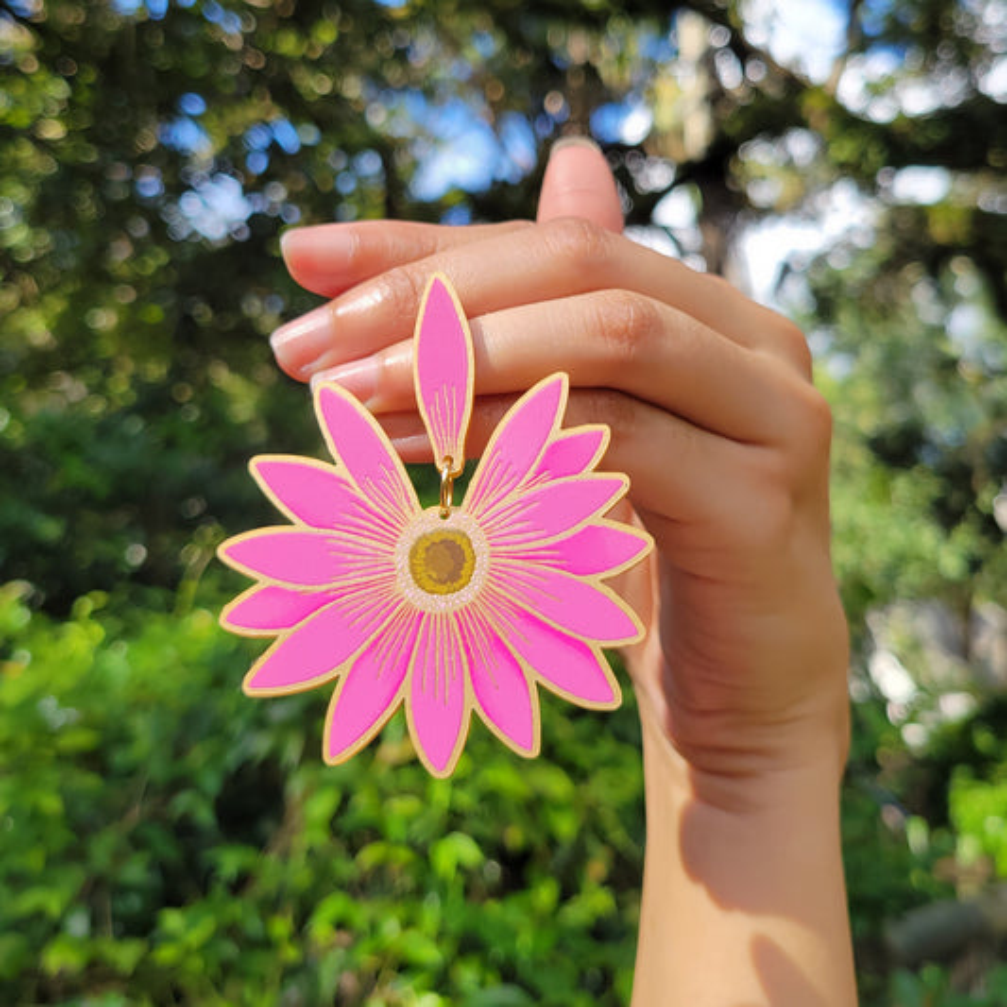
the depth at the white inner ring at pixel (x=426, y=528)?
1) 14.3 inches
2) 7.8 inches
2
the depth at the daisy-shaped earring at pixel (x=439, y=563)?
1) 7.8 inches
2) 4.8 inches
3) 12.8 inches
1
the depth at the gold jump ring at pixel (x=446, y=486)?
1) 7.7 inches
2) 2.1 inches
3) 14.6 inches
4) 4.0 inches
1
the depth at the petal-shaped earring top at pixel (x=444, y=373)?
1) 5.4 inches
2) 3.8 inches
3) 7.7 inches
3
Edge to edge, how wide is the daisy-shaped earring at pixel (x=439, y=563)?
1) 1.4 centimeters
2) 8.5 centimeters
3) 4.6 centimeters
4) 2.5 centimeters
2
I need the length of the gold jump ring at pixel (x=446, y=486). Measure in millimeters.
12 millimeters
